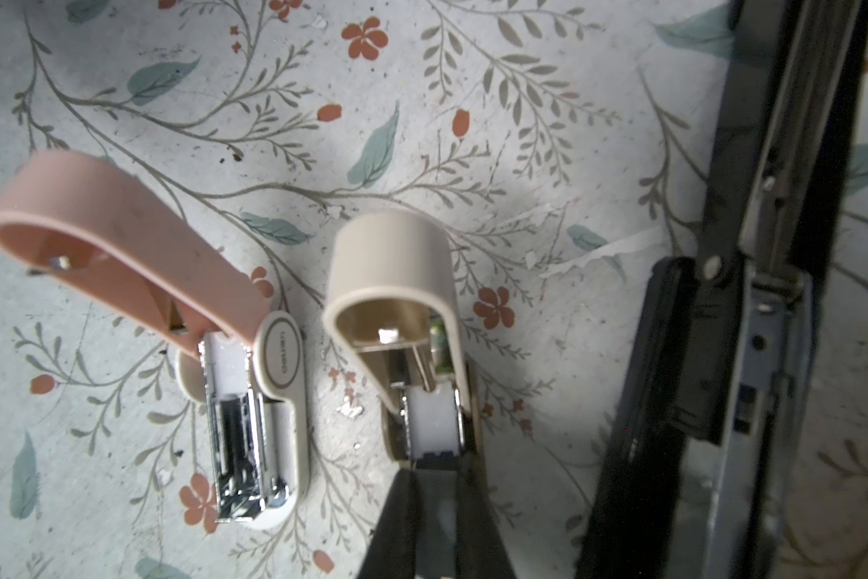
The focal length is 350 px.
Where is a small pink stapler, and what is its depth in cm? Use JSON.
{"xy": [76, 218], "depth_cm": 6.0}
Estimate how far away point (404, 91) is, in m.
0.128
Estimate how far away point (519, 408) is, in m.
0.117
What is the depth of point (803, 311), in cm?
8.5
